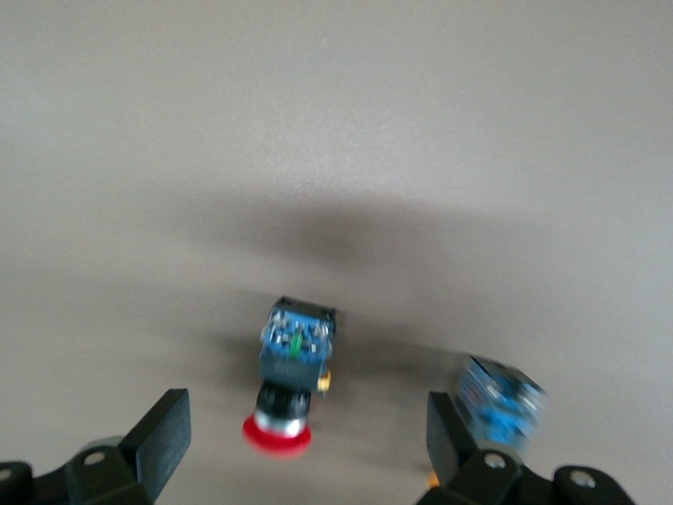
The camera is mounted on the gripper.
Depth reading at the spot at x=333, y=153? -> Depth: 21.5 centimetres.
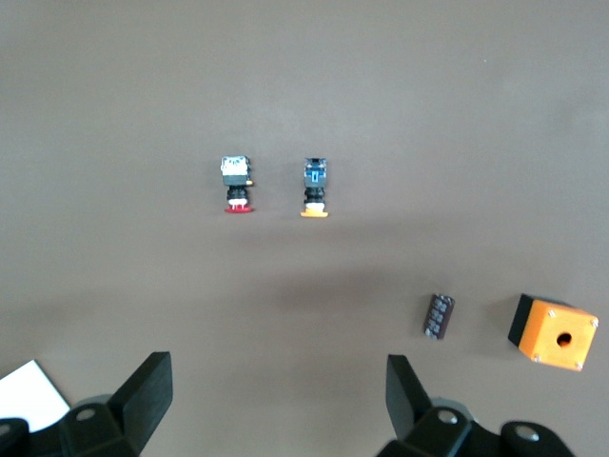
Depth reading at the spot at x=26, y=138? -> Depth: 52.9 centimetres.
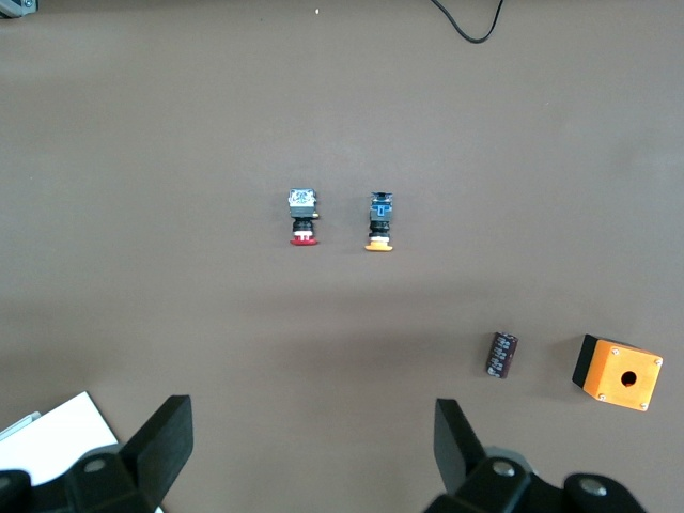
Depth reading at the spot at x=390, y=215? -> Depth: 57.2 centimetres.
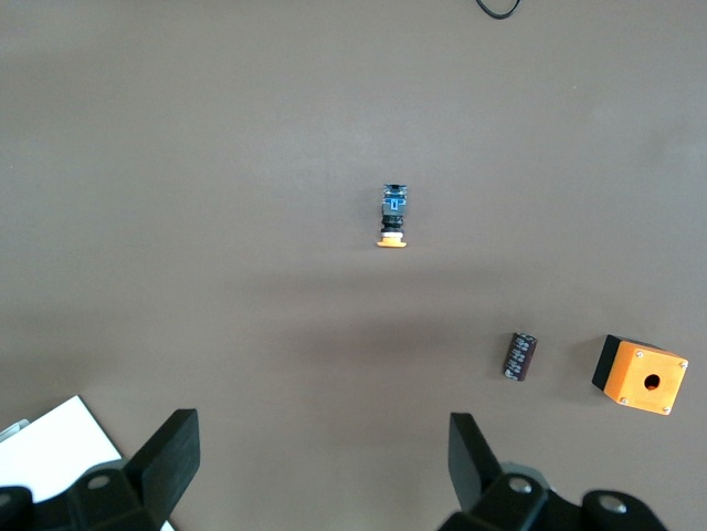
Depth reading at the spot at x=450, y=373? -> Depth: 61.2 centimetres.
